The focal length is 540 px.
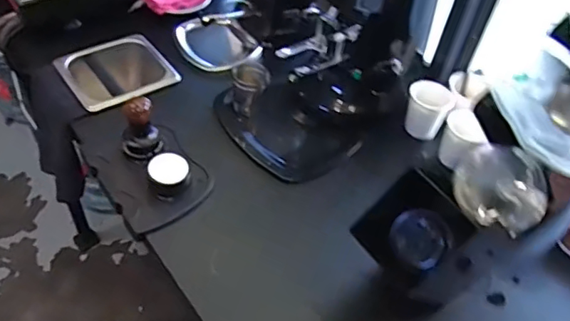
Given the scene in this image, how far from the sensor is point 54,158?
1.065 meters

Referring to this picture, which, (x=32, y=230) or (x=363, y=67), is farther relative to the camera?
(x=32, y=230)

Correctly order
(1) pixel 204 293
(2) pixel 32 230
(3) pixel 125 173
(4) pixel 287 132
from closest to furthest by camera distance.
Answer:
1. (1) pixel 204 293
2. (3) pixel 125 173
3. (4) pixel 287 132
4. (2) pixel 32 230

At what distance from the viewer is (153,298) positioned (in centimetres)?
169.7

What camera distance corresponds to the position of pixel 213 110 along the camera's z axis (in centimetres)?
96.0

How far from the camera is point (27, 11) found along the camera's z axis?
1024 mm

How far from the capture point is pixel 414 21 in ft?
2.864

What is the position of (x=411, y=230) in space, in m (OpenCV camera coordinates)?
(0.150, 0.083, 0.643)

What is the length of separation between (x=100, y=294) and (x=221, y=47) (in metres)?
0.971

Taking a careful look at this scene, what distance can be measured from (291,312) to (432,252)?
0.219 metres

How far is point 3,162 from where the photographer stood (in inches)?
80.53

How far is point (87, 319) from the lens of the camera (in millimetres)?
1657

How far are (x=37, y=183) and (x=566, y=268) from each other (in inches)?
70.35

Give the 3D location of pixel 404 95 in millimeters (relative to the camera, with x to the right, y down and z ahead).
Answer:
(205, -111, 928)

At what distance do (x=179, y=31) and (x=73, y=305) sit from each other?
1026mm

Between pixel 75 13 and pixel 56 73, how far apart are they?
16.6cm

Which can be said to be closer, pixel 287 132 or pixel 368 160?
pixel 368 160

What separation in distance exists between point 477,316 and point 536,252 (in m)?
0.173

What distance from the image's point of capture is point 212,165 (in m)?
0.858

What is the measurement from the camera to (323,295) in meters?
0.748

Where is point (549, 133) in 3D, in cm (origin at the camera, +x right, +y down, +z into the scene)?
(27.2, -2.8, 55.6)

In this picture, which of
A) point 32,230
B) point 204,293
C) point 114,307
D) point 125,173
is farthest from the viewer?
point 32,230

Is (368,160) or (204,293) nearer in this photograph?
(204,293)
